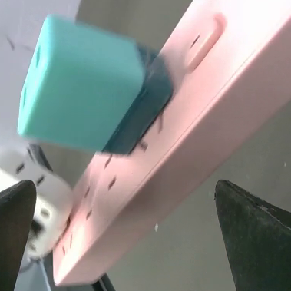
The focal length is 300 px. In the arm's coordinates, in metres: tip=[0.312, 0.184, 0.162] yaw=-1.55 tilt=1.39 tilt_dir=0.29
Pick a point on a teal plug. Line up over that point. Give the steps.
Teal plug: pixel (83, 85)
Where the gripper would land: (125, 186)
Error right in the picture ≈ 0.043 m (as if seen from straight overhead; perspective puts the point's pixel left of the landing spot)
Error up in the picture ≈ 0.018 m
Picture right, in the arm's axes = (cos(yaw), sin(yaw)) = (cos(-1.55), sin(-1.55)) = (0.021, -1.000)
Picture up, in the arm's axes = (-sin(yaw), cos(yaw)) = (1.000, 0.021)
Move = error right · picture right + error up · picture up = 0.043 · (0.021, -1.000) + 0.018 · (1.000, 0.021) = (0.019, -0.043) m
Goal = tip + move = (0.312, 0.184) + (0.019, -0.043) = (0.331, 0.141) m
Distance to move = √(0.019² + (-0.043)²) = 0.047 m
Lined up already (within 0.02 m)? 0.047 ≥ 0.02, so no
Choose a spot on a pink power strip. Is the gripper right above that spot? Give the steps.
Pink power strip: pixel (256, 58)
Where the gripper would land: (125, 186)
Error right in the picture ≈ 0.086 m
Error up in the picture ≈ 0.015 m
Picture right, in the arm's axes = (cos(yaw), sin(yaw)) = (cos(-1.55), sin(-1.55)) = (0.021, -1.000)
Picture up, in the arm's axes = (-sin(yaw), cos(yaw)) = (1.000, 0.021)
Move = error right · picture right + error up · picture up = 0.086 · (0.021, -1.000) + 0.015 · (1.000, 0.021) = (0.017, -0.086) m
Goal = tip + move = (0.312, 0.184) + (0.017, -0.086) = (0.329, 0.098) m
Distance to move = √(0.017² + (-0.086)²) = 0.088 m
Lined up (within 0.02 m)? 0.088 ≥ 0.02, so no
